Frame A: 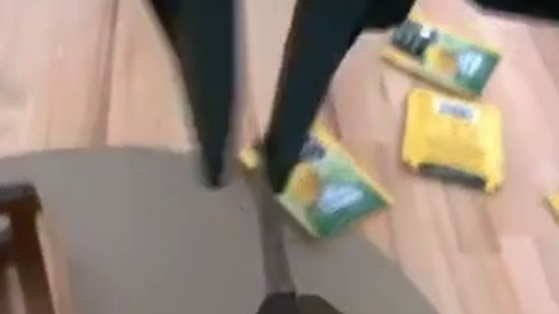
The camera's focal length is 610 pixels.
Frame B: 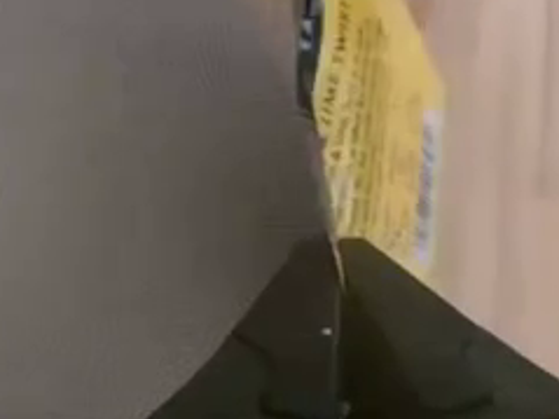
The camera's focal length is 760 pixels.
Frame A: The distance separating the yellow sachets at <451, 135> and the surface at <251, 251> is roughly 16.3 cm.
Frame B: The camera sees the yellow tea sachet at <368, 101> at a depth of 12.1 cm.
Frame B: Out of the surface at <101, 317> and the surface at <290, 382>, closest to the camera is the surface at <290, 382>.
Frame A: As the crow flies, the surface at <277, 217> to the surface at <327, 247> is 3.3 cm.
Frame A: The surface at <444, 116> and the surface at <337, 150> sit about 8.3 cm from each other.
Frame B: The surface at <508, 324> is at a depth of 17.2 cm.
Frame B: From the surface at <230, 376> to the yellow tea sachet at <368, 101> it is 6.6 cm.
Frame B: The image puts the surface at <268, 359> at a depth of 7.0 cm.
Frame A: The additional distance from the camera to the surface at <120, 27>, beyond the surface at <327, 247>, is 8.7 cm.
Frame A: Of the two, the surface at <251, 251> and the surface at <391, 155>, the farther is the surface at <391, 155>.
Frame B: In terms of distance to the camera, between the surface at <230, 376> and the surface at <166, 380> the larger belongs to the surface at <166, 380>.
